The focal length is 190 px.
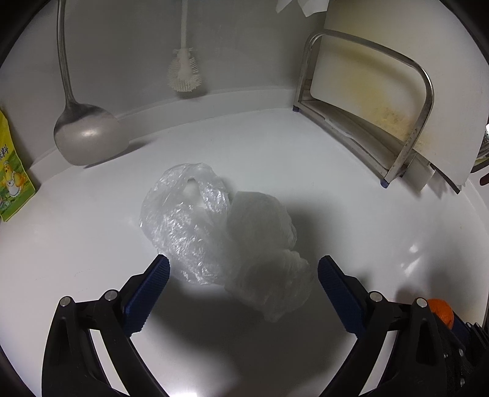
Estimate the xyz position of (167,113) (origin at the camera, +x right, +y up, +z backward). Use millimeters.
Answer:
(-110, 130, -229)

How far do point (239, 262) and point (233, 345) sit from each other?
0.058m

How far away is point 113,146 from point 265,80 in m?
0.252

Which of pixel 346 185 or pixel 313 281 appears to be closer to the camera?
pixel 313 281

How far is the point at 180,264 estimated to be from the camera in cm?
11.1

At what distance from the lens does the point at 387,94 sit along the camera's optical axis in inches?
5.88

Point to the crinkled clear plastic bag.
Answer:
(214, 226)

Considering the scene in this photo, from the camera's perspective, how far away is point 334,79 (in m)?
0.213

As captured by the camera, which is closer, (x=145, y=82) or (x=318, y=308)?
(x=318, y=308)

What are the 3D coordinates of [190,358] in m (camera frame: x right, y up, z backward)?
(-0.034, -0.100, -0.086)

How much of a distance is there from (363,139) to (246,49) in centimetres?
21.7

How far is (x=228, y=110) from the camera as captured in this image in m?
0.270

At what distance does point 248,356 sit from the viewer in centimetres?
9.1

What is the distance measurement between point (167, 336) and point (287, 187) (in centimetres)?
16.8

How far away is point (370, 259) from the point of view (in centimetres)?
13.6

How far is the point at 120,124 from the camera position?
158 millimetres

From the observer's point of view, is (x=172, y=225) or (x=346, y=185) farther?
(x=346, y=185)

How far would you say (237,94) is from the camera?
0.847ft
